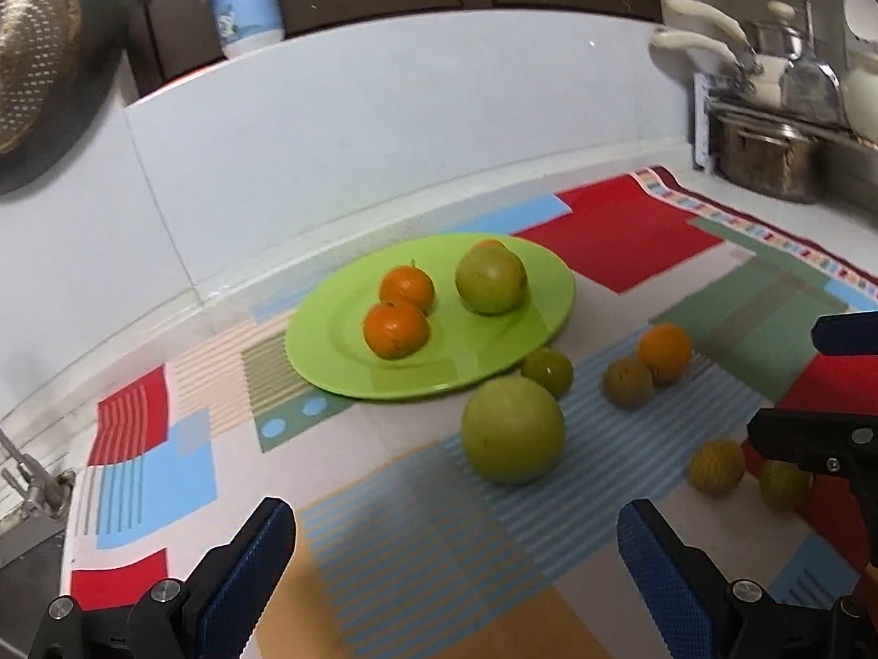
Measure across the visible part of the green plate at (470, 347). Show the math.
Actual size ≈ 21.4 cm
Edges: (286, 350), (574, 281)
Apparent size = sqrt((574 - 286)^2 + (350 - 281)^2) = 296 px
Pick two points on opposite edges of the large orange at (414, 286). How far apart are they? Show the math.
Actual size ≈ 3.8 cm
Edges: (383, 278), (435, 292)
Apparent size = sqrt((435 - 383)^2 + (292 - 278)^2) = 54 px
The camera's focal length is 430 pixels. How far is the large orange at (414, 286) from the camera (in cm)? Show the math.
Distance from the camera = focal length * actual size / apparent size = 430 * 3.8 / 54 = 30.3 cm
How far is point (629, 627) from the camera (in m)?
0.14
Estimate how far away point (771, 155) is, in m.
0.41
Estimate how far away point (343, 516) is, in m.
0.20
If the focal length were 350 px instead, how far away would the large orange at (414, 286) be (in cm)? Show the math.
Distance from the camera = focal length * actual size / apparent size = 350 * 3.8 / 54 = 24.6 cm
